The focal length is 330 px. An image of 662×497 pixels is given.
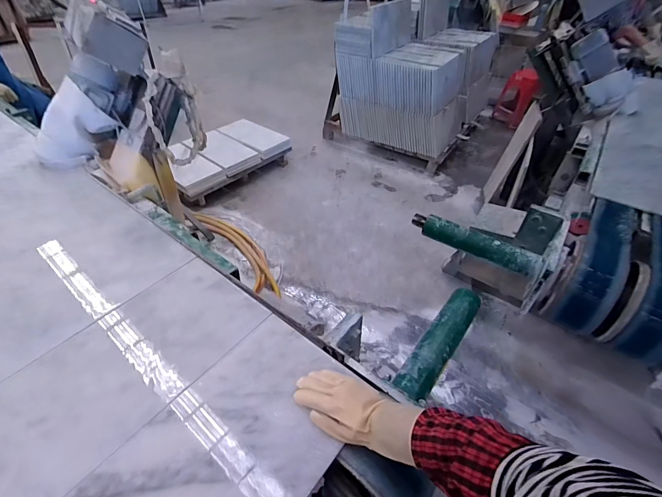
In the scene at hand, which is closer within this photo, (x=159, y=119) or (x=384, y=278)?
(x=159, y=119)

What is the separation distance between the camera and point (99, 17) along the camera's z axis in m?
1.029

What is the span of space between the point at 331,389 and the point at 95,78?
4.475ft

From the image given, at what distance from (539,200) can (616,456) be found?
1807mm

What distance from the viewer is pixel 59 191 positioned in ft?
3.950

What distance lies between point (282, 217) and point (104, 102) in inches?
50.81

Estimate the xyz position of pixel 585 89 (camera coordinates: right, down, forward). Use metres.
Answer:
(1.561, -0.971, 2.027)

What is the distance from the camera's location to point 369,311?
69.52 inches

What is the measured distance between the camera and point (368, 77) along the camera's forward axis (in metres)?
2.525

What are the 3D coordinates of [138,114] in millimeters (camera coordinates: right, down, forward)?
(-742, -515, 1271)

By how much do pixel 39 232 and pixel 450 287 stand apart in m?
1.855

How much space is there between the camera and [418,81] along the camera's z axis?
2333mm

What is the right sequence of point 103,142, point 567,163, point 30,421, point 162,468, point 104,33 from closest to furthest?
point 162,468 < point 30,421 < point 104,33 < point 103,142 < point 567,163

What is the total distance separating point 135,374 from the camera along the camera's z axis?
0.695 meters

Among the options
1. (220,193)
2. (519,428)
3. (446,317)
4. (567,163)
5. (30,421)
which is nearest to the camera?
(30,421)

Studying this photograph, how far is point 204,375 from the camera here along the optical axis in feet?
2.244

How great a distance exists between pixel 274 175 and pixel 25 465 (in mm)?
2391

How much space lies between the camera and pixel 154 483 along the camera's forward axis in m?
0.547

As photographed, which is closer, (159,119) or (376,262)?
(159,119)

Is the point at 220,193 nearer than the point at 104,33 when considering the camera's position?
No

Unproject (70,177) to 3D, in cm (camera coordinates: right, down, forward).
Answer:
(-99.9, -27.0, 126.6)

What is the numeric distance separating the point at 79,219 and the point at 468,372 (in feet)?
5.356

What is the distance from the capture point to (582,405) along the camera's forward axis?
136.1cm
